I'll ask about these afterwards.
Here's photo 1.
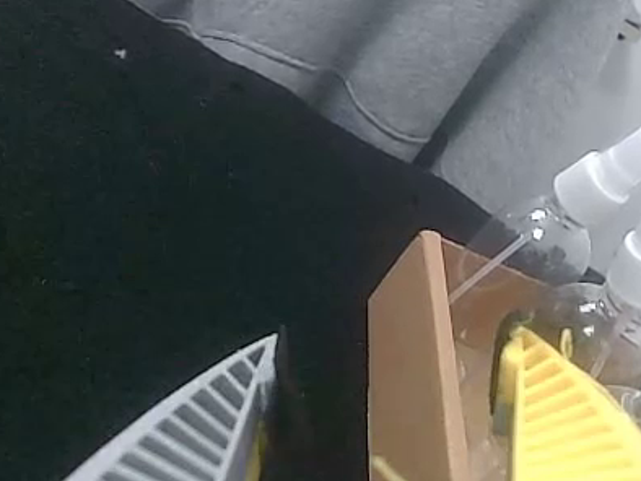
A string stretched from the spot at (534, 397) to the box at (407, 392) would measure 0.16 metres.
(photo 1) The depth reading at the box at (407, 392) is 0.27 metres.
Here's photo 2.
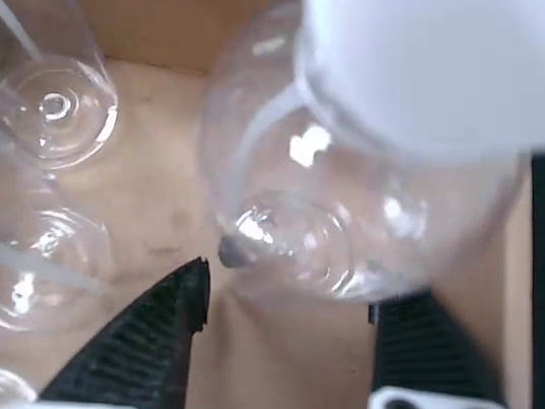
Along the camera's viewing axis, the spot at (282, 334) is 0.13 metres out.
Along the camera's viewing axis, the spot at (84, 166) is 0.14 metres out.
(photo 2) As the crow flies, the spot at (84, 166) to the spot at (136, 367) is 0.07 metres.
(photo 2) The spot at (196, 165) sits 0.14 metres from the camera.
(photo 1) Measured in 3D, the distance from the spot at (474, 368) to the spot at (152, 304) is 0.15 metres.
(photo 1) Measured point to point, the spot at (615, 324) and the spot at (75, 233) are 0.21 metres apart.
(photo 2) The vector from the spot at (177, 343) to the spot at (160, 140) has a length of 0.07 metres.
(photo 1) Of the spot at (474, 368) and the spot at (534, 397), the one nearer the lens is the spot at (534, 397).
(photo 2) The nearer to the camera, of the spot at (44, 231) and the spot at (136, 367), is the spot at (136, 367).
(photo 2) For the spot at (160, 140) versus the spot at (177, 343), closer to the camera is the spot at (177, 343).
